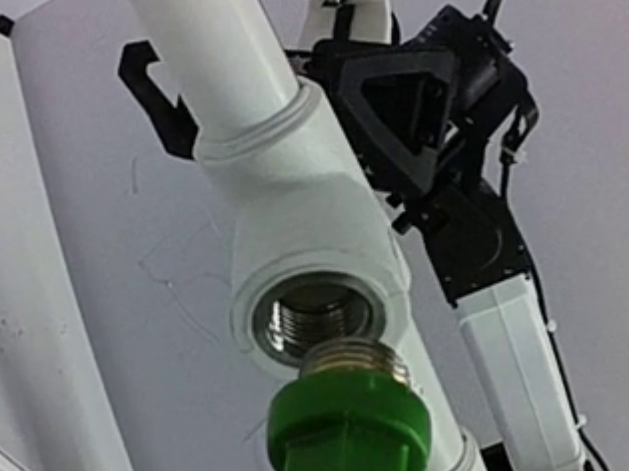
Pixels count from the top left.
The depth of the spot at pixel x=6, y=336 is 62.6 centimeters.
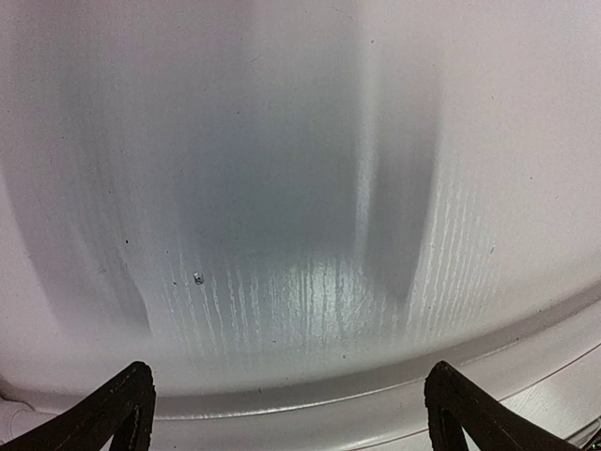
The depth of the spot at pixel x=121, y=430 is 7.5 centimeters.
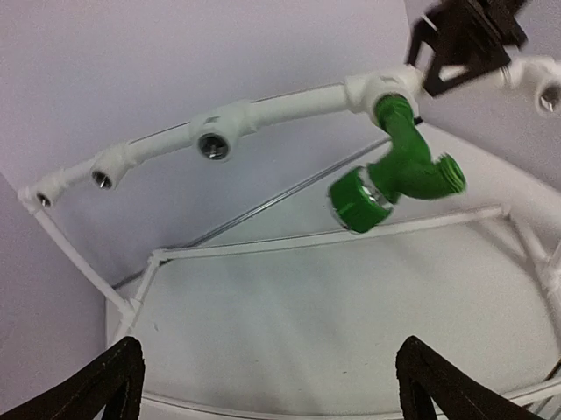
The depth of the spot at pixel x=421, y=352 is 7.8 centimeters.
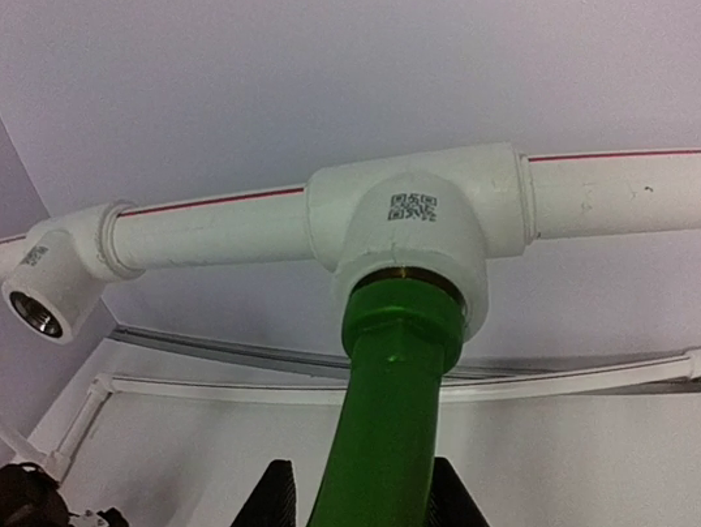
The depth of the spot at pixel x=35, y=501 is 26.7 centimeters.
